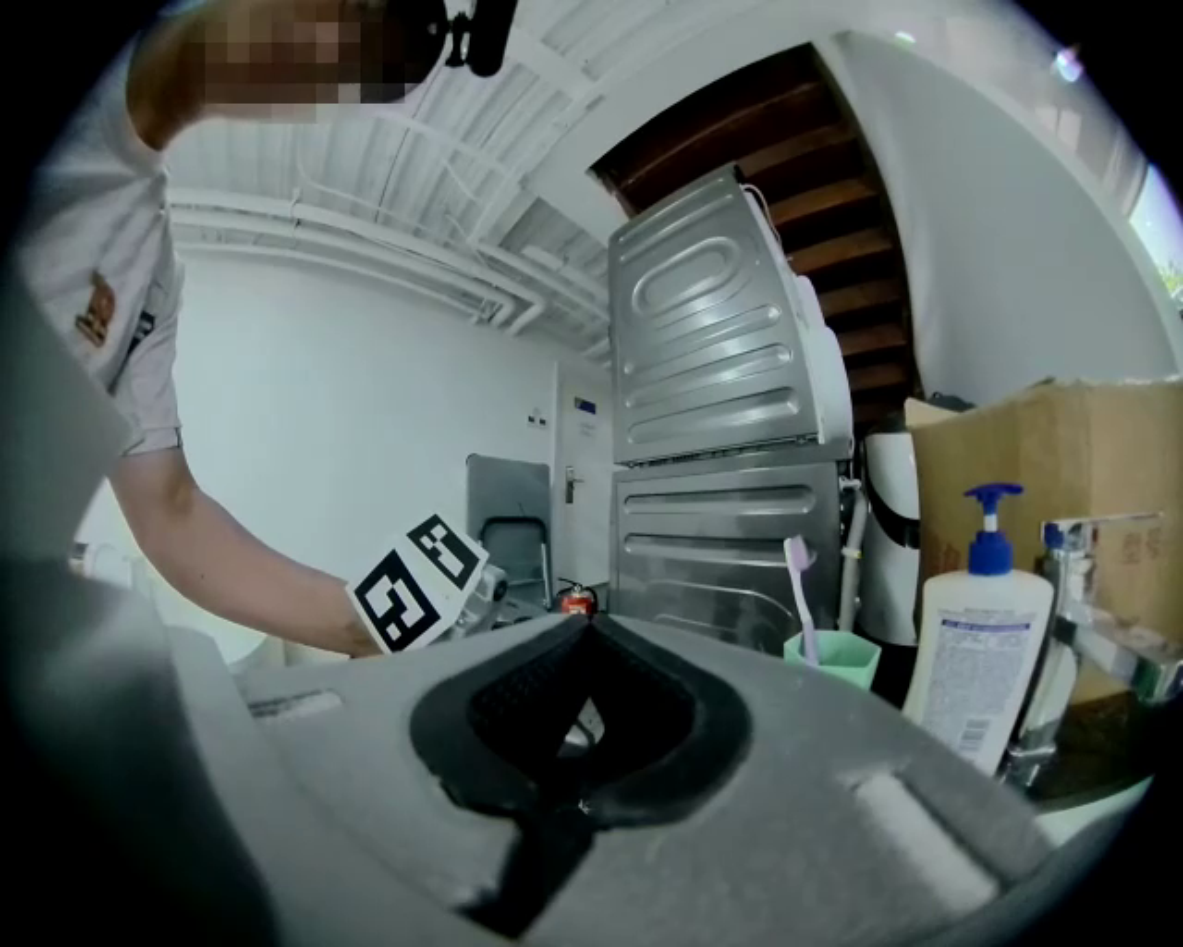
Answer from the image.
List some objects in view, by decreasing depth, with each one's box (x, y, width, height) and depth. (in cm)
white door: [553, 364, 61, 226]; 271.9 cm
red fire extinguisher: [556, 583, 43, 35]; 102.3 cm

